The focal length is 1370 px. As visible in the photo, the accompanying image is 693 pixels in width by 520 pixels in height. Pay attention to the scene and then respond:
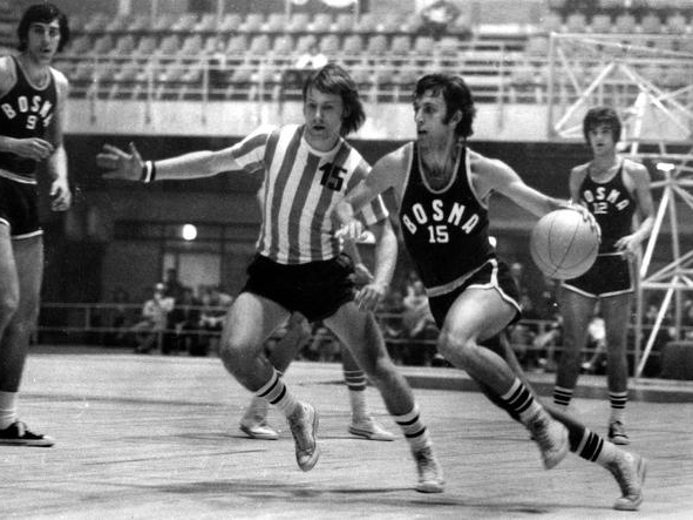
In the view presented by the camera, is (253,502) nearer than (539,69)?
Yes

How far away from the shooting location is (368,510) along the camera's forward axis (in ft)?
15.5

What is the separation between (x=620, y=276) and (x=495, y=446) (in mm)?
1574

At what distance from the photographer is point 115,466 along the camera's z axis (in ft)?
19.2

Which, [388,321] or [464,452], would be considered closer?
[464,452]

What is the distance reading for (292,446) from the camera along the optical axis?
7.22m

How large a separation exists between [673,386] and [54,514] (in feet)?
36.2

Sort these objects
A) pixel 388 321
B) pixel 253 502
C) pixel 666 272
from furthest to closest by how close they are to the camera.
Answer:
pixel 388 321 → pixel 666 272 → pixel 253 502

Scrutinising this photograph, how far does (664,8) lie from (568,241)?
22277 millimetres

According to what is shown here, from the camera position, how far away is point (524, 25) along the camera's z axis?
28.7 m

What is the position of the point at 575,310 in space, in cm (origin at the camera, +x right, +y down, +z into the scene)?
(142, 31, 857)

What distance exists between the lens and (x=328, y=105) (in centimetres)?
596

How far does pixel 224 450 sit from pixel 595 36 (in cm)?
1160

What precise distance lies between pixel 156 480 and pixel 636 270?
10.9 metres

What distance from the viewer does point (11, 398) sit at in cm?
662

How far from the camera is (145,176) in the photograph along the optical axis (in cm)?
574

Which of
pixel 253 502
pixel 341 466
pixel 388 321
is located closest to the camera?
pixel 253 502

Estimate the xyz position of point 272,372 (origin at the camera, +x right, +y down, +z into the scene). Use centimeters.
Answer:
(-32, 48, 586)

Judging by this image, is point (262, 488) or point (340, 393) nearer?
point (262, 488)

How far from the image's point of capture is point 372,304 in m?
5.31

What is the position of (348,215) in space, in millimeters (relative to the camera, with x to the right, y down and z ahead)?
(9, -179, 5512)

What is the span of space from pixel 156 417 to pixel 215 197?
19.5 meters

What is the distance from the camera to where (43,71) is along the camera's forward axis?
677 centimetres
